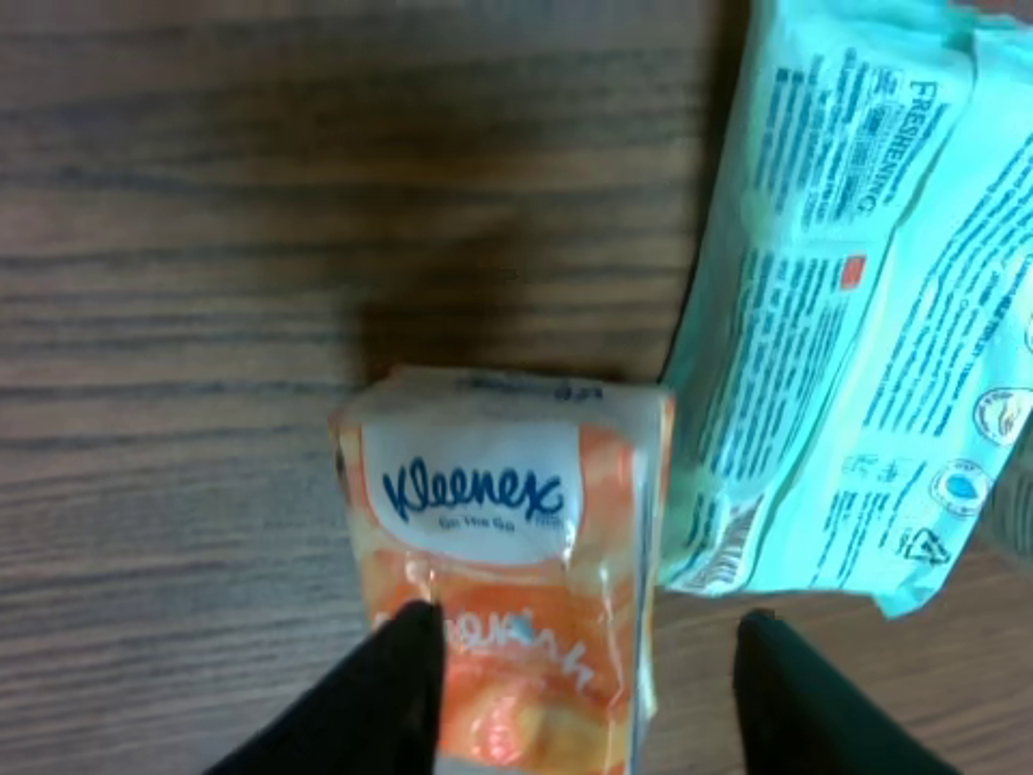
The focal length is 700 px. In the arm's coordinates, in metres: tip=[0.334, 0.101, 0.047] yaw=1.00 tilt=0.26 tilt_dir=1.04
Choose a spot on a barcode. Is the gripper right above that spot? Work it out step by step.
Barcode: pixel (719, 571)
Going straight down, the gripper lands at: (530, 453)
Gap right in the picture ≈ 0.032 m
Gap up in the picture ≈ -0.016 m
Picture right, in the arm's axes = (cos(yaw), sin(yaw)) = (cos(1.00), sin(1.00)) = (0.540, 0.841)
Picture up, in the arm's axes = (-sin(yaw), cos(yaw)) = (-0.841, 0.540)
Move = gap right × picture right + gap up × picture up = 0.032 × (0.540, 0.841) + (-0.016) × (-0.841, 0.540) = (0.031, 0.018) m
New position = tip + move = (0.334, 0.101) + (0.031, 0.018) = (0.365, 0.119) m
Distance to move = √(0.031² + 0.018²) = 0.036 m
Lined up (within 0.02 m)? 0.036 ≥ 0.02, so no
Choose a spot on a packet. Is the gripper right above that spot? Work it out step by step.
Packet: pixel (958, 141)
Going straight down, the gripper lands at: (530, 453)
Gap right in the picture ≈ 0.061 m
Gap up in the picture ≈ 0.062 m
Picture right, in the arm's axes = (cos(yaw), sin(yaw)) = (cos(1.00), sin(1.00)) = (0.540, 0.841)
Picture up, in the arm's axes = (-sin(yaw), cos(yaw)) = (-0.841, 0.540)
Move = gap right × picture right + gap up × picture up = 0.061 × (0.540, 0.841) + 0.062 × (-0.841, 0.540) = (-0.019, 0.085) m
New position = tip + move = (0.334, 0.101) + (-0.019, 0.085) = (0.315, 0.186) m
Distance to move = √((-0.019)² + 0.085²) = 0.087 m
Lined up (within 0.02 m)? 0.087 ≥ 0.02, so no
